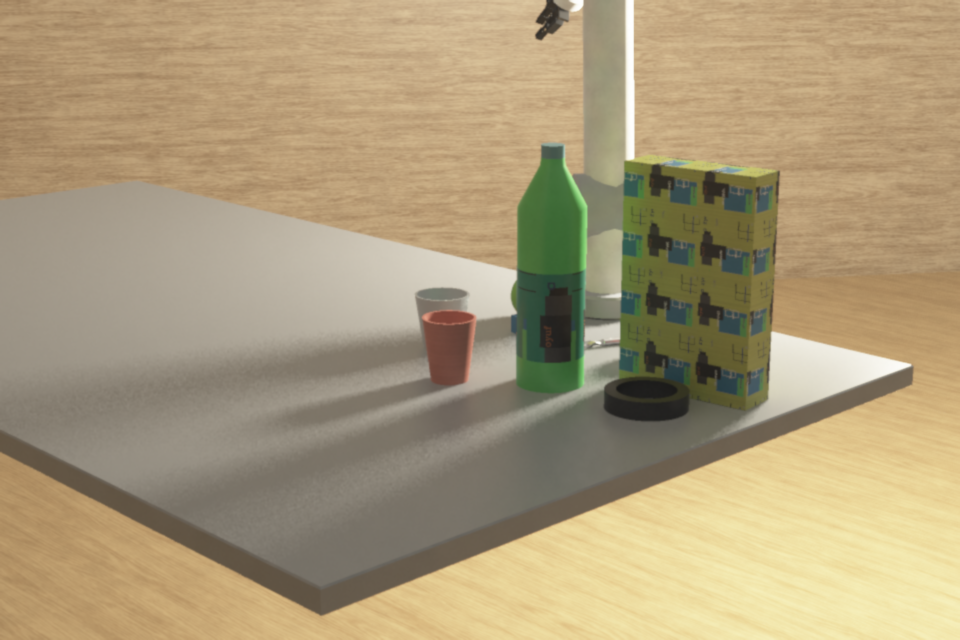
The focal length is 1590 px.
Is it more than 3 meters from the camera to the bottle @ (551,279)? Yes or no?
No.

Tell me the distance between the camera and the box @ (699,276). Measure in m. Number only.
1.95

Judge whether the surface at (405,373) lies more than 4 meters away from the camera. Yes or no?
No.

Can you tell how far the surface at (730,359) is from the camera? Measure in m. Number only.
1.95

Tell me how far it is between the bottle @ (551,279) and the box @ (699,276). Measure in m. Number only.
0.18

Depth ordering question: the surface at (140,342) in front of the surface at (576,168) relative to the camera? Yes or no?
Yes.

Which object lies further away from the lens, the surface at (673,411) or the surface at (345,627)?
surface at (345,627)

